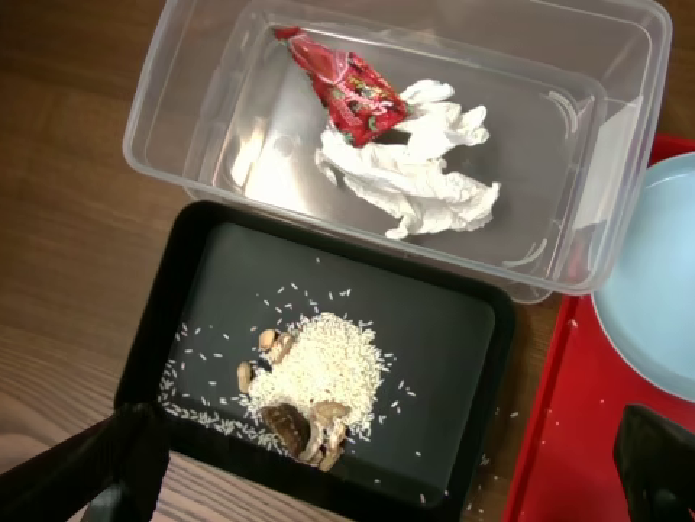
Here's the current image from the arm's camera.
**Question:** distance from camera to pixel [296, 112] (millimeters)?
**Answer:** 408

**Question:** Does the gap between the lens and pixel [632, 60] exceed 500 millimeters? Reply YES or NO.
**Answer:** NO

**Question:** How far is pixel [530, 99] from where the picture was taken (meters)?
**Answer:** 0.371

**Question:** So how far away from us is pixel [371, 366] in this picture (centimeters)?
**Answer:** 37.1

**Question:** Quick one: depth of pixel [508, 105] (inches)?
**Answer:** 14.7

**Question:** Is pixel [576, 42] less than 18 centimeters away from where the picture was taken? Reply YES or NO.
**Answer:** NO

